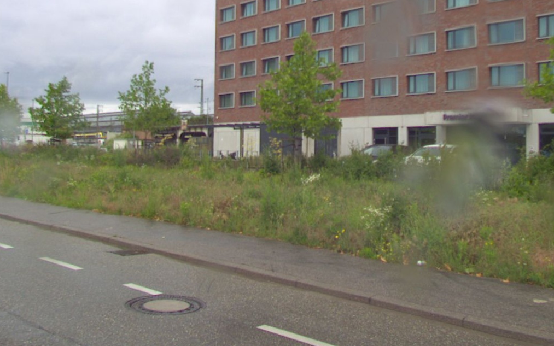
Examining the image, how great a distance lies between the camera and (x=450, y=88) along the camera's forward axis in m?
40.1

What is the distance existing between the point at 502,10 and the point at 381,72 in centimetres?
1035

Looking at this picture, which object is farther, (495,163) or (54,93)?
(54,93)

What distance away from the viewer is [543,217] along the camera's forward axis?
8.20 metres

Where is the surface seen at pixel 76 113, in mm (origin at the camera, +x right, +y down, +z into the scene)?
(-12518, -3651, 33923)

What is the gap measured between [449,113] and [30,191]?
29295mm

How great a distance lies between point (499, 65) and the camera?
1488 inches

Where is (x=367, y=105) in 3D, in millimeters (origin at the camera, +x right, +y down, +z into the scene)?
(7506, -5434, 44826)

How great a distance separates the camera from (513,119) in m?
34.6

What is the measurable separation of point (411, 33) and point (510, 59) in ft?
26.3

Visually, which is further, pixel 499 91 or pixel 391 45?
pixel 391 45

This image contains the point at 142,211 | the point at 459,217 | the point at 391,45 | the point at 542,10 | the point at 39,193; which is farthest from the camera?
the point at 391,45

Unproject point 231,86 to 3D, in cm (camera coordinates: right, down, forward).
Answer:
(-473, -881, 5643)

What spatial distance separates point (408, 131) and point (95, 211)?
110ft

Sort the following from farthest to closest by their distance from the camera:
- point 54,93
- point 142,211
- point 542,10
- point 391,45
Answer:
point 391,45 > point 542,10 > point 54,93 > point 142,211

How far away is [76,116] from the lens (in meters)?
33.1

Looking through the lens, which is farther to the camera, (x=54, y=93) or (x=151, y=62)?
(x=54, y=93)

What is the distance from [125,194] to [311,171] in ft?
28.2

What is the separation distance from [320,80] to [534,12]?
2410cm

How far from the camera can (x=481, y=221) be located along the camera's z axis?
26.7 feet

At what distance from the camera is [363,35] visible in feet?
147

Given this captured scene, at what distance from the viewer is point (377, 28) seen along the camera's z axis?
44.0 meters

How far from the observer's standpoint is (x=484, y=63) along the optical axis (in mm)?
38041
